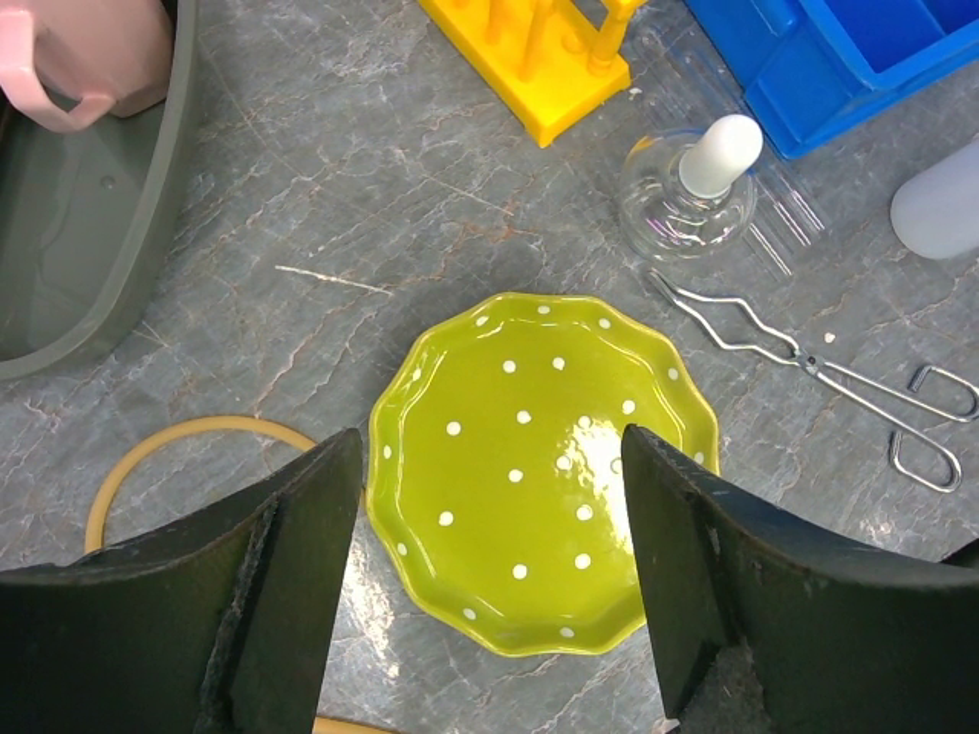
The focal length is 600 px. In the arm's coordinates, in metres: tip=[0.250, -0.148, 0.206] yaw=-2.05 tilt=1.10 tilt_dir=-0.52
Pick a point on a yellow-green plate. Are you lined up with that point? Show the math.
Yellow-green plate: at (497, 500)
Where the gripper would land if lowered vertically: (464, 475)
Gap right in the image ≈ 0.019 m
Gap up in the image ≈ -0.014 m
Image right, in the arm's axes = (cos(yaw), sin(yaw)) = (cos(-2.05), sin(-2.05)) = (-0.461, -0.887)
Image up, in the arm's axes = (-sin(yaw), cos(yaw)) = (0.887, -0.461)
Move = gap right × image right + gap up × image up = 0.019 × (-0.461, -0.887) + (-0.014) × (0.887, -0.461) = (-0.021, -0.010) m
Target = tip + move = (0.250, -0.148) + (-0.021, -0.010) = (0.229, -0.158) m
Length of the move = √((-0.021)² + (-0.010)²) = 0.023 m
Lined up (within 0.02 m)? 0.023 ≥ 0.02, so no
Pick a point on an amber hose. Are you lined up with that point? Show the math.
Amber hose: at (195, 427)
Where the gripper would land if lowered vertically: (464, 475)
Gap right in the image ≈ -0.146 m
Gap up in the image ≈ 0.025 m
Image right, in the arm's axes = (cos(yaw), sin(yaw)) = (cos(-2.05), sin(-2.05)) = (-0.461, -0.887)
Image up, in the arm's axes = (-sin(yaw), cos(yaw)) = (0.887, -0.461)
Move = gap right × image right + gap up × image up = -0.146 × (-0.461, -0.887) + 0.025 × (0.887, -0.461) = (0.089, 0.118) m
Target = tip + move = (0.250, -0.148) + (0.089, 0.118) = (0.339, -0.030) m
Length of the move = √(0.089² + 0.118²) = 0.148 m
Lined up (within 0.02 m)? 0.148 ≥ 0.02, so no
